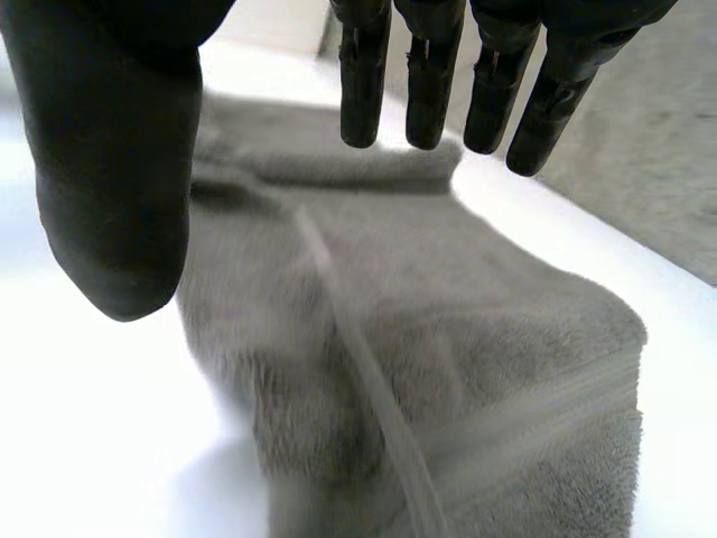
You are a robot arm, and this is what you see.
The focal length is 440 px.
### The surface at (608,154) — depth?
61.3 centimeters

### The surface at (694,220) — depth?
55.9 centimeters

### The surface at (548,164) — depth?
67.3 centimeters

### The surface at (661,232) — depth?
58.6 centimeters

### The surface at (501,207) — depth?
57.7 centimeters

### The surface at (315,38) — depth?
93.2 centimeters

